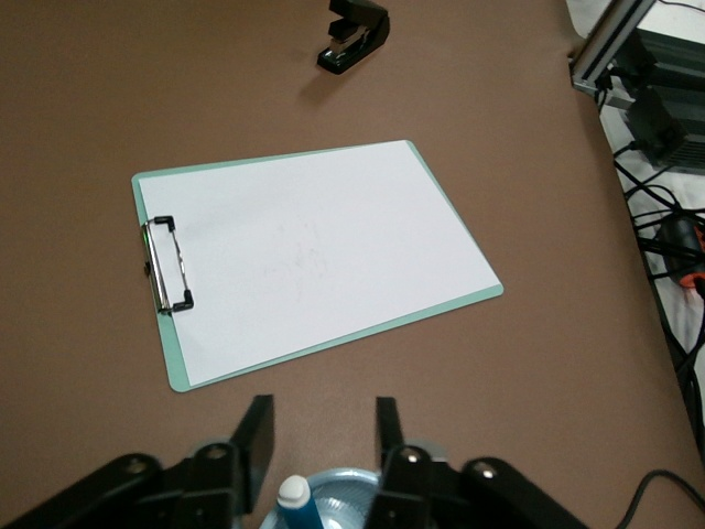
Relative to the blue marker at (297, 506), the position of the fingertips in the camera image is higher.
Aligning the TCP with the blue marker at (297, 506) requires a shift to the left.
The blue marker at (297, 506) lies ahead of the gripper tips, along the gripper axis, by 13 millimeters.
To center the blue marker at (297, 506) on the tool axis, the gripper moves 14 millimeters left and 45 millimeters down.
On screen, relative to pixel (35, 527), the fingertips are higher.
